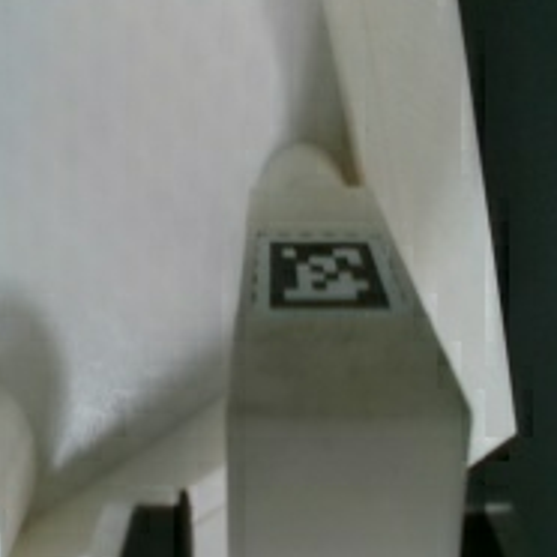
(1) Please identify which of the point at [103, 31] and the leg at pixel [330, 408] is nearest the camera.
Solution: leg at pixel [330, 408]
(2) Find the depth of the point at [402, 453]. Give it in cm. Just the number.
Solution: 6.0
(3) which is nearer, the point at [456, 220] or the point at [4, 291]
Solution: point at [456, 220]
